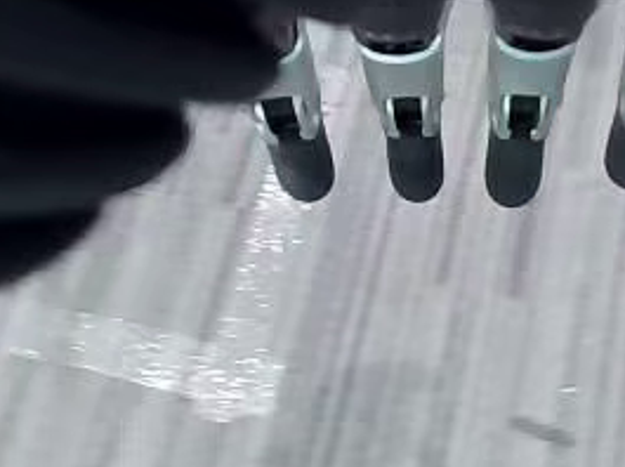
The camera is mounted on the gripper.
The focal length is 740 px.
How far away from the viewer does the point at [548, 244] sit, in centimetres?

62.8

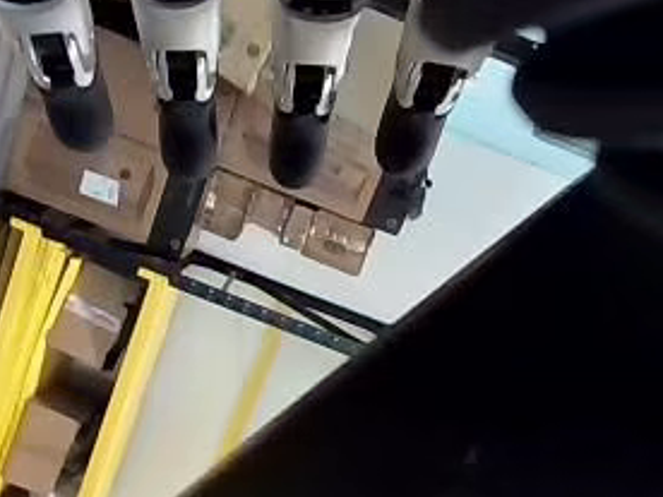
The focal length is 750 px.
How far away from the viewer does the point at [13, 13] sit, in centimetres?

11.6

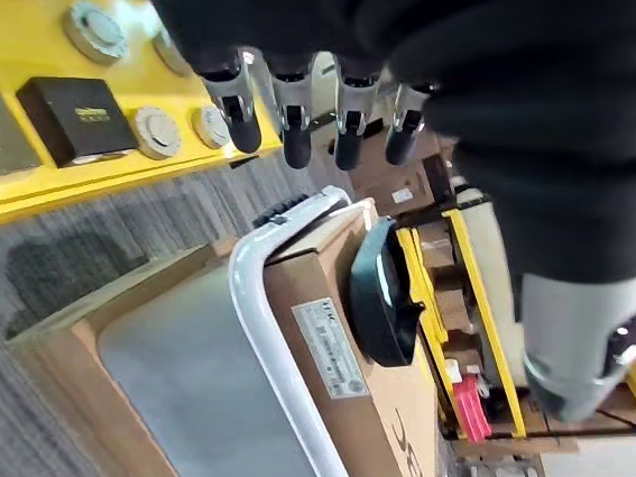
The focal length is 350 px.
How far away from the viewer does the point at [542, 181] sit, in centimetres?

7.7

